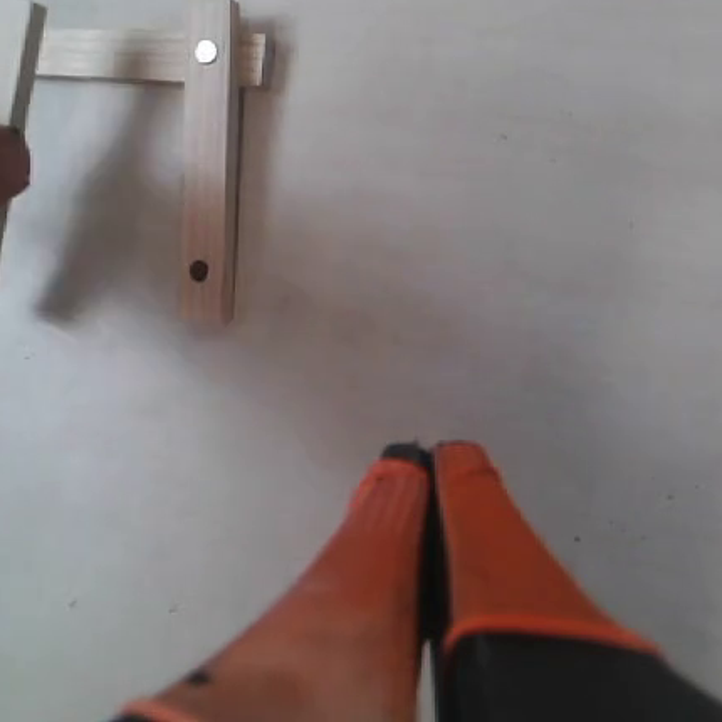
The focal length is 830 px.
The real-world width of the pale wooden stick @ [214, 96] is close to 1.9 cm.
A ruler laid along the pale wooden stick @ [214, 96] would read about 10.9 cm.
